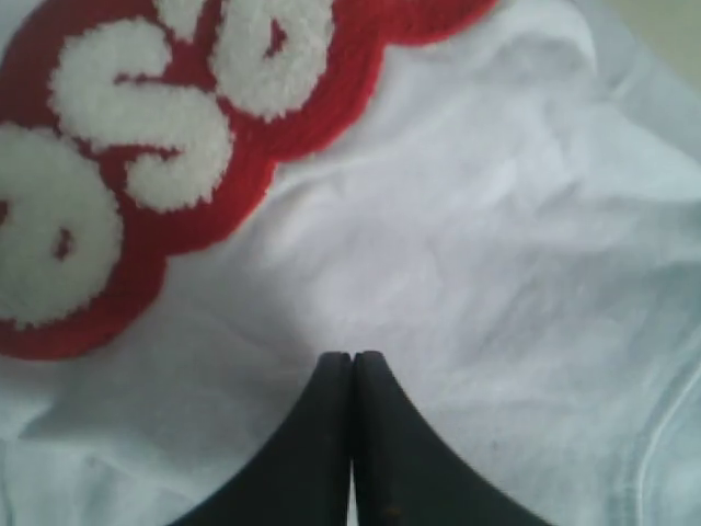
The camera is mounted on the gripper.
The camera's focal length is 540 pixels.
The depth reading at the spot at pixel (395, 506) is 6 centimetres.
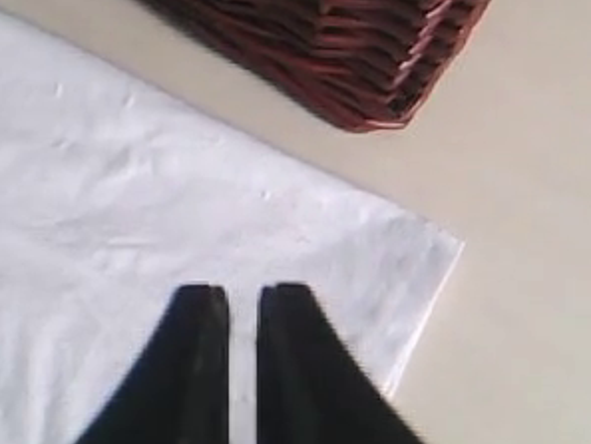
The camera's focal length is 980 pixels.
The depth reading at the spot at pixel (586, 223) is 46 centimetres.
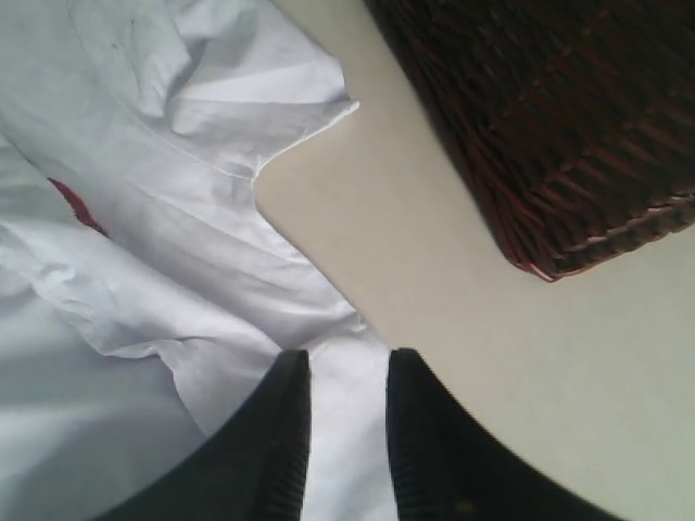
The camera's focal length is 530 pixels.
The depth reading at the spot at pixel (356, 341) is 31 centimetres.
